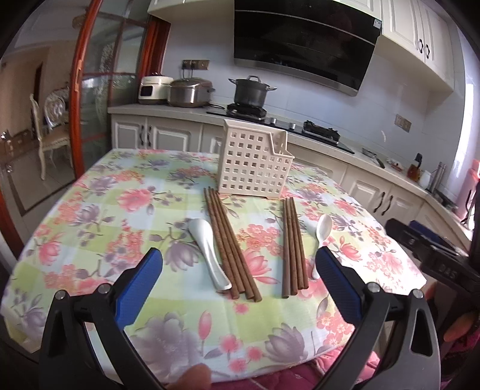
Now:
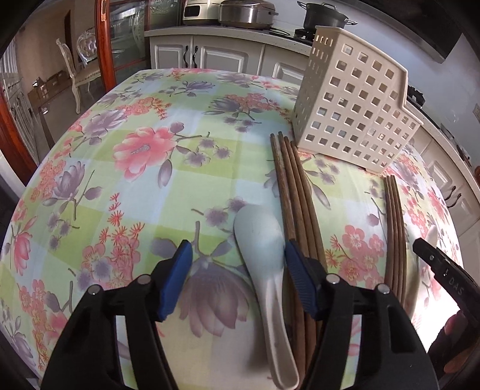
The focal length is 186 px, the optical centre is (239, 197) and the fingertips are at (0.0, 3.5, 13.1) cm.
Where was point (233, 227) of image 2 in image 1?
[187, 228]
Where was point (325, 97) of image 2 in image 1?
[227, 162]
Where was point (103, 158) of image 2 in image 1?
[110, 203]
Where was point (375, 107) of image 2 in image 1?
[257, 159]
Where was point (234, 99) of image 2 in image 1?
[182, 171]
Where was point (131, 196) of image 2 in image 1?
[133, 219]
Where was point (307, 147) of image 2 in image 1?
[224, 192]
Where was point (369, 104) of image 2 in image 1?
[252, 159]
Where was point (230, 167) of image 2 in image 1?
[183, 205]
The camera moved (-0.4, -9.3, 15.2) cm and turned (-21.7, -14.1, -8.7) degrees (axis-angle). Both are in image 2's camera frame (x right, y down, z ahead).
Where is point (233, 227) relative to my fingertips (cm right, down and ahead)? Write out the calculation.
Match in image 1: (187, 228)
Lens distortion: small
With the camera's turn undone = (187, 228) rotated by (21.7, 14.1, 8.7) degrees = (235, 152)
Parallax in y = 152 − 227 = -75 px
Pixels from centre = 152 − 197 = -45 px
Depth = (focal length × move down − pixels from centre × move ahead) / parallax = (186 × (-9.3) − (-45) × 15.2) / (-75) = (-1729.8 − (-684)) / (-75) = -1045.8 / (-75) = 13.9 cm
Right of the camera = (x − centre x) × depth / focal length = (233 − 239) × 13.9 / 186 = -0.4 cm
Down from the camera = (y − centre y) × depth / focal length = (227 − 197) × 13.9 / 186 = 2.2 cm
Offset = (right, down, depth) − fingertips = (-0.4, 2.2, 13.9) − (0.0, 3.5, 13.1) = (-0.4, -1.3, 0.8) cm
Between the fingers? maybe
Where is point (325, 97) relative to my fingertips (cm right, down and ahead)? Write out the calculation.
Match in image 1: (227, 162)
Lens distortion: too large to triangulate
Depth ≈ 14.7 cm
Right of the camera ≈ 8.4 cm
Down from the camera ≈ -9.7 cm
Offset = (right, down, depth) − fingertips = (8.4, -9.7, 14.7) − (0.0, 3.5, 13.1) = (8.4, -13.2, 1.6) cm
Between the fingers? no
